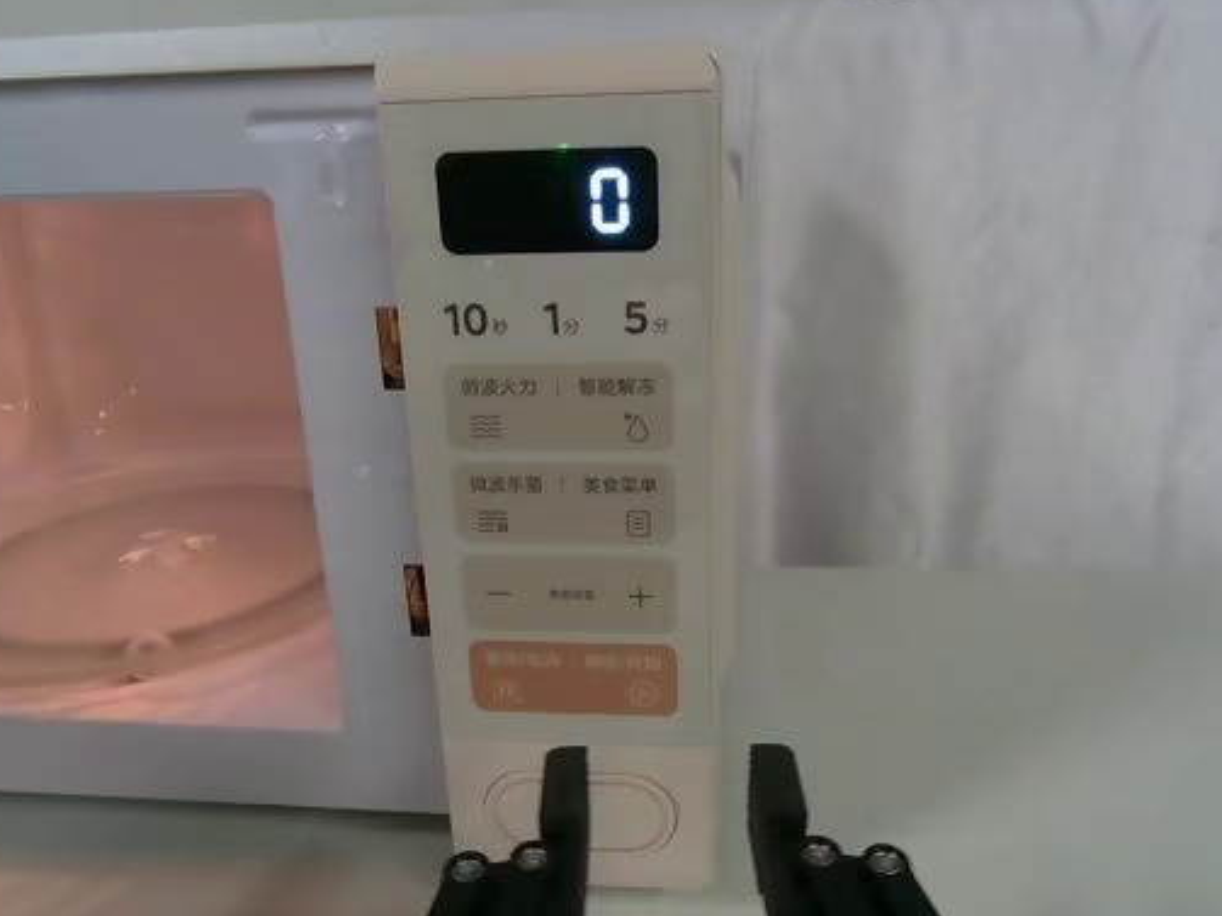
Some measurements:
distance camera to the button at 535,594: 10.3in
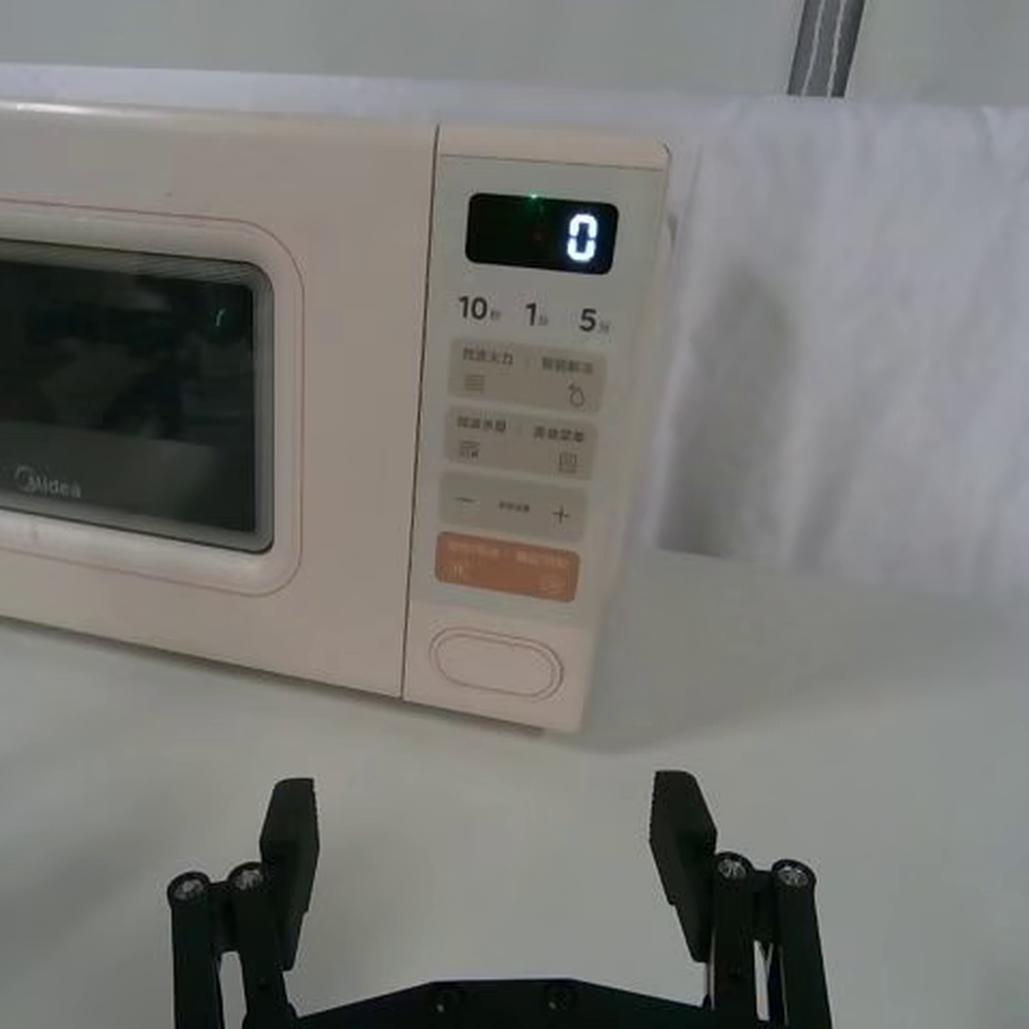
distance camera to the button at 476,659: 14.5in
